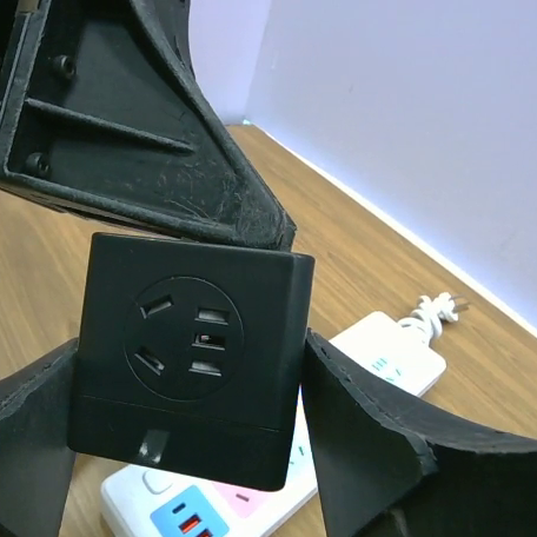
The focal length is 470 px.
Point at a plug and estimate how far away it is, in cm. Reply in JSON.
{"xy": [186, 383], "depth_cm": 11.7}
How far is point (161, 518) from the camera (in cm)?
25.8
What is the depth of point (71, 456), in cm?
13.0
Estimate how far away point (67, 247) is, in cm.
46.9
